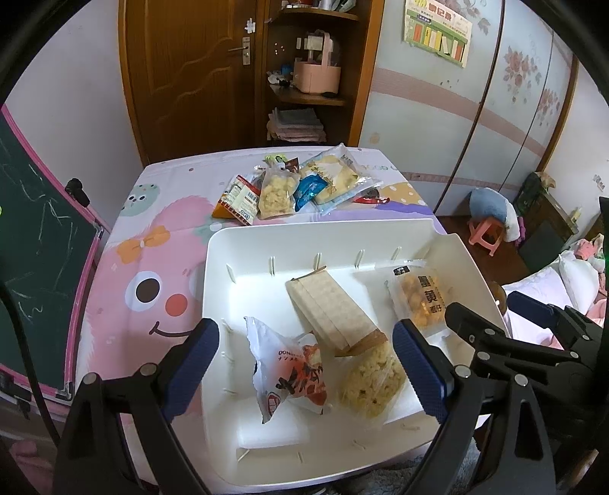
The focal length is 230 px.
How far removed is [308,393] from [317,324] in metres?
0.08

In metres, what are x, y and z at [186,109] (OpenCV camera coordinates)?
(-0.734, -0.931, 1.120)

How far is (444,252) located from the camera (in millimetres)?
289

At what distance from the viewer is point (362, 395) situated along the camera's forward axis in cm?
19.8

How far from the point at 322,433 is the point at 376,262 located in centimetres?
23.7

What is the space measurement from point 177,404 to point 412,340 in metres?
0.10

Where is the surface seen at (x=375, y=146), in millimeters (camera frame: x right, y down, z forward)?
(343, -526, 978)

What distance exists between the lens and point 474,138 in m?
0.98

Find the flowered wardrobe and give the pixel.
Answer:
(525, 95)

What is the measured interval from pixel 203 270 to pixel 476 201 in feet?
5.40

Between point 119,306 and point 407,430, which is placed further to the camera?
point 119,306

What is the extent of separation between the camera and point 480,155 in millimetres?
1084

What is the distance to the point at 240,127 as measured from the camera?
1.33 meters

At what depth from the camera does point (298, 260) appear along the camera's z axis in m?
0.30

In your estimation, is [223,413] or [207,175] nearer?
[223,413]

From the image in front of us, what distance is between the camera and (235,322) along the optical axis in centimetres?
26.3

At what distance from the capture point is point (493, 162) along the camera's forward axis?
1.13 meters

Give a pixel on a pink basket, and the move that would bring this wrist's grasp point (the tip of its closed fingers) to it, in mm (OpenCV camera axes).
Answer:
(315, 76), offset (55, -818, 658)

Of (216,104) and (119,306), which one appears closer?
(119,306)

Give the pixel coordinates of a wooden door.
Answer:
(182, 72)

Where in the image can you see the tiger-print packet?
(289,373)

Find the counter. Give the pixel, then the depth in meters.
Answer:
(126, 289), 0.276 meters

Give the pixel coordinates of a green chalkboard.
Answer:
(34, 228)
